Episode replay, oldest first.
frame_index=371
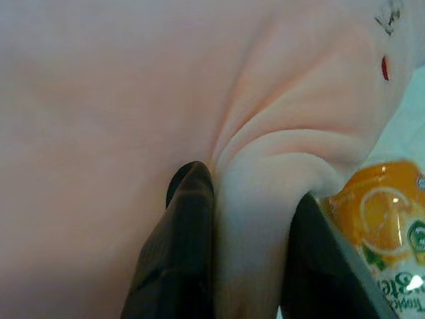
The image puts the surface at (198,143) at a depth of 106 millimeters.
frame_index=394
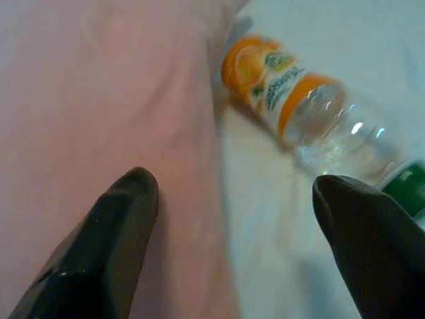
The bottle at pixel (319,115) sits 186 millimeters from the camera.
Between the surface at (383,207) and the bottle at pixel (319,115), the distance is 125 millimeters.
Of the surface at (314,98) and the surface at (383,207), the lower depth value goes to the surface at (383,207).
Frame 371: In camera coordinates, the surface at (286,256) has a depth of 66 millimeters.
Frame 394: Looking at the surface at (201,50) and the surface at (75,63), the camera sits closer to the surface at (75,63).
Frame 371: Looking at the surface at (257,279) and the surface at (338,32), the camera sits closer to the surface at (257,279).
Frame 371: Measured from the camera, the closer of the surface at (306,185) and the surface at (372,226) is the surface at (306,185).
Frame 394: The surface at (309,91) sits 186 millimeters from the camera.
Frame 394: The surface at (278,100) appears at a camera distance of 193 millimeters.
